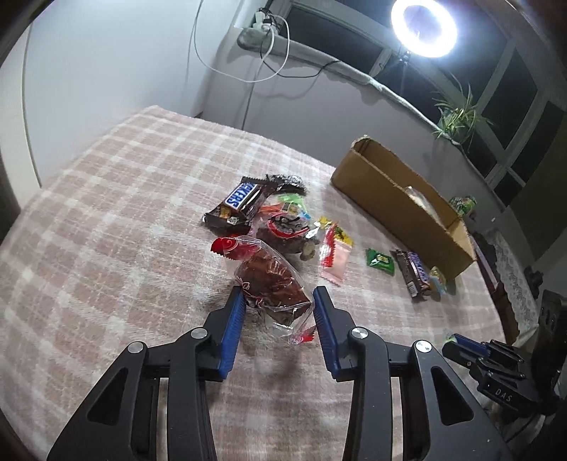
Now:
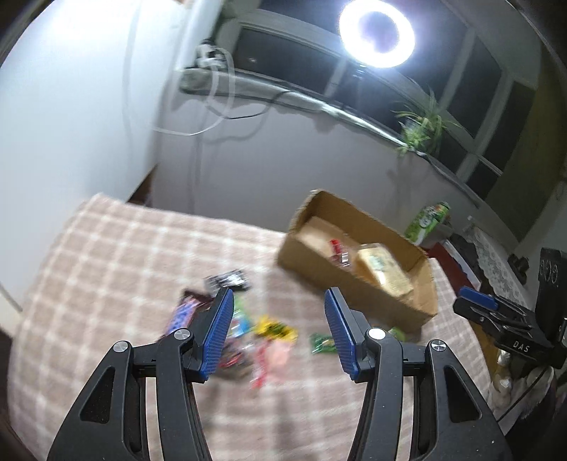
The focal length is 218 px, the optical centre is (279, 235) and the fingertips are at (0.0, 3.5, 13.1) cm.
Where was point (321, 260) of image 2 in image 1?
[379, 176]
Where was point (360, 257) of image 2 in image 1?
[408, 194]
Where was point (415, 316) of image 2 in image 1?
[457, 255]
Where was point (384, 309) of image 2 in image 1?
[430, 239]
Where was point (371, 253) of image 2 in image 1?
[416, 195]
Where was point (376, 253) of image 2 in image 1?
[420, 196]
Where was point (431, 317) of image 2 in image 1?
[469, 264]
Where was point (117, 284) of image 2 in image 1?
[169, 165]
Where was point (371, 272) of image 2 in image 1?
[418, 205]
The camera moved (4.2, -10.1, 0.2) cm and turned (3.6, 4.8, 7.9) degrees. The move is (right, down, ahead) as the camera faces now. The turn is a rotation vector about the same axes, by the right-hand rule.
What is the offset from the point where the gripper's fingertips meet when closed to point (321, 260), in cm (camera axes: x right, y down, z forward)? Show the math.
Same point in image 1: (379, 176)
Lens distortion: too large to triangulate
Depth by eye ≈ 25.7 cm
Right of the camera = (x − centre x) × depth / focal length = (321 − 279) × 25.7 / 218 = 5.0 cm
Down from the camera = (y − centre y) × depth / focal length = (260 − 235) × 25.7 / 218 = 2.9 cm
Offset = (right, down, depth) − fingertips = (5.0, 2.9, 25.7) − (0.0, 3.5, 13.1) = (5.0, -0.6, 12.6) cm
Would the fingertips close on that exact spot? no
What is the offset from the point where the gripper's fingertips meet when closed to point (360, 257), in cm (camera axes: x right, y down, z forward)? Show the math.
Same point in image 1: (408, 194)
Lens distortion: too large to triangulate
Depth by eye ≈ 32.4 cm
Right of the camera ≈ 12.8 cm
Down from the camera ≈ 3.4 cm
Offset = (right, down, depth) − fingertips = (12.8, 3.4, 32.4) − (0.0, 3.5, 13.1) = (12.8, -0.1, 19.3) cm
Would the fingertips close on that exact spot? no
